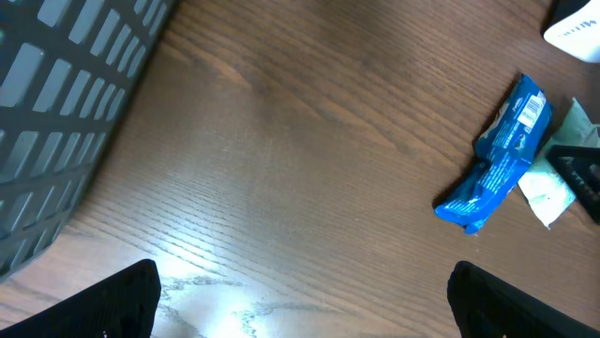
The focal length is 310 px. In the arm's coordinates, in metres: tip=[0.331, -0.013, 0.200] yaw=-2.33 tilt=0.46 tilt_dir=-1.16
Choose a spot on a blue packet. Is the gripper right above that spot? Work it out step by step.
Blue packet: pixel (507, 144)
Going straight down, the gripper lands at: (259, 197)
Error right in the picture ≈ 0.241 m
Error up in the picture ≈ 0.055 m
Picture right, in the arm's axes = (cos(yaw), sin(yaw)) = (cos(-2.33), sin(-2.33)) = (-0.688, -0.725)
Picture up, in the arm's axes = (-sin(yaw), cos(yaw)) = (0.725, -0.688)
Move = error right * picture right + error up * picture up = 0.241 * (-0.688, -0.725) + 0.055 * (0.725, -0.688) = (-0.126, -0.213) m
Goal = tip + move = (0.331, -0.013) + (-0.126, -0.213) = (0.205, -0.226) m
Distance to move = sqrt((-0.126)^2 + (-0.213)^2) = 0.247 m
Lined up (within 0.02 m)? 0.247 >= 0.02, so no
